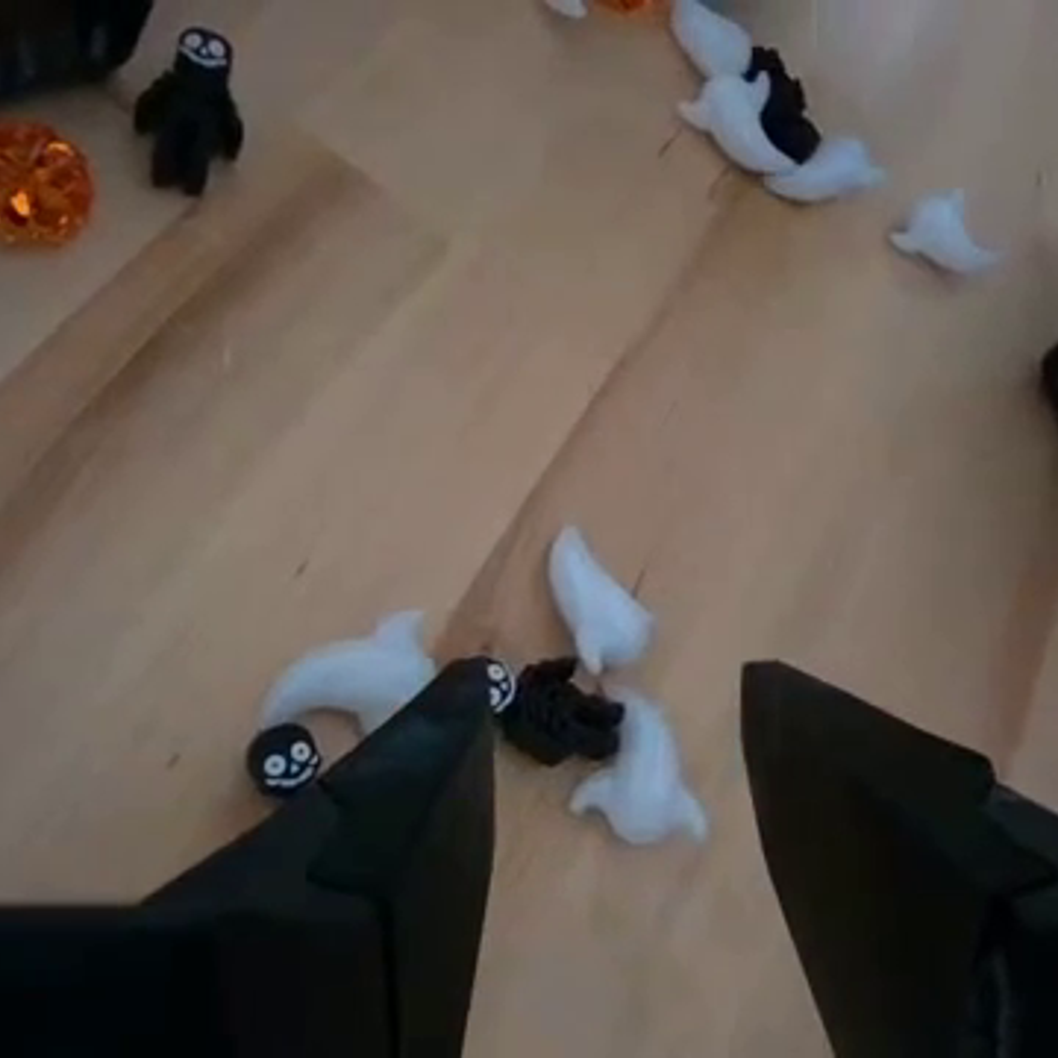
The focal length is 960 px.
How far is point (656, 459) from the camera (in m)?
0.223
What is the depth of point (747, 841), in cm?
20.2
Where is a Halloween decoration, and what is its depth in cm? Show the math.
Position in the image: (183, 107)
Edges: (138, 119), (233, 105)
Span in pixels = sqrt((233 - 138)**2 + (119 - 105)**2) = 96 px
True span ~ 1.9 cm
Distance = focal length * true span / span in pixels = 960 * 1.9 / 96 = 19.0 cm
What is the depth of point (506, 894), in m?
0.179
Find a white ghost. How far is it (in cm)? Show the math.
Position in the image: (368, 674)
Edges: (262, 727), (423, 654)
Span in pixels = sqrt((423 - 262)**2 + (727 - 654)**2) = 177 px
True span ~ 3.2 cm
Distance = focal length * true span / span in pixels = 960 * 3.2 / 177 = 17.4 cm
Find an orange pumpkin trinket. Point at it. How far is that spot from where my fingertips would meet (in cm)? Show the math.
Where the fingertips would meet: at (636, 704), depth ~ 11.0 cm
Orange pumpkin trinket: at (22, 171), depth ~ 17.6 cm
Ahead = object depth - fingertip depth = 17.6 - 11.0 = 6.6 cm
Right of the fingertips ~ -10.8 cm
Down from the fingertips ~ -8.7 cm
Total distance = sqrt(ahead**2 + right**2 + down**2) = sqrt(6.6**2 + (-10.8)**2 + (-8.7)**2) = 15.4 cm
